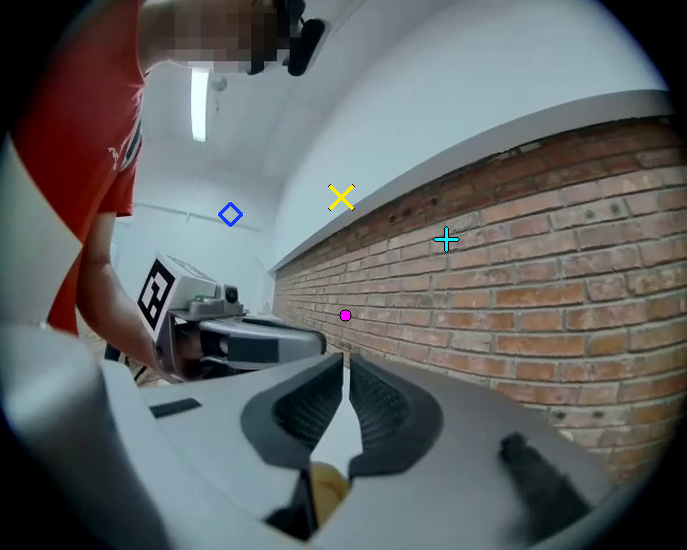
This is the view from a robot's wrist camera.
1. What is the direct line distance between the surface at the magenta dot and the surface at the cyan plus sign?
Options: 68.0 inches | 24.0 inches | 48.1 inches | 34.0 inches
24.0 inches
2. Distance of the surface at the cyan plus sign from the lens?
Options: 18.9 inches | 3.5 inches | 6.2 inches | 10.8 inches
18.9 inches
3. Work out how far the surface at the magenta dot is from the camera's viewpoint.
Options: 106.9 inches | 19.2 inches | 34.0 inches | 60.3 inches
34.0 inches
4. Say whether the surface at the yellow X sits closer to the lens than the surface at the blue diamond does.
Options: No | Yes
Yes
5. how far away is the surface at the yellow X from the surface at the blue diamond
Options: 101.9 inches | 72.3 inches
101.9 inches
